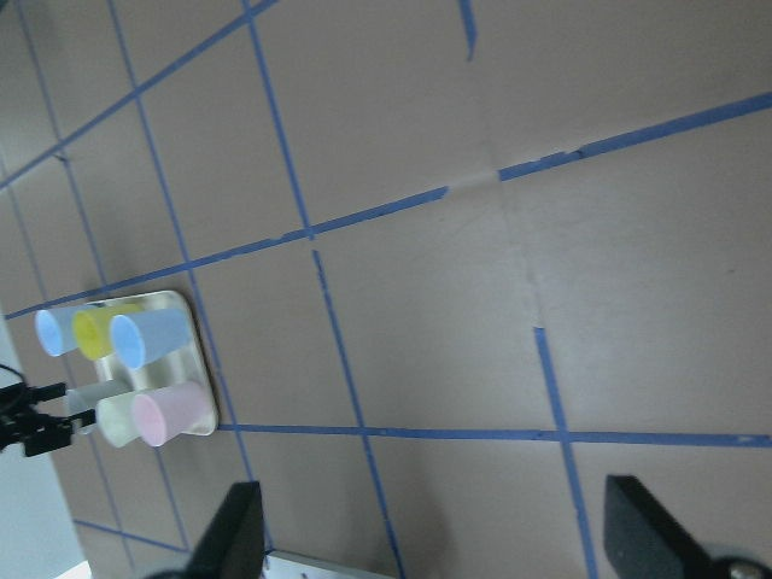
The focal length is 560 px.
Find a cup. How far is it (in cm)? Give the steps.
Pixel: (142, 337)
Opposite edges: (143, 311), (159, 358)
Span in pixels = √((159 - 143)² + (358 - 311)²) = 50 px
True span ≈ 6.7 cm
Distance = focal length × true span / span in pixels = 560 × 6.7 / 50 = 75.0 cm
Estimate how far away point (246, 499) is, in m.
0.133
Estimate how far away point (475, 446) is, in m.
0.562
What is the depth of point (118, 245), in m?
0.860
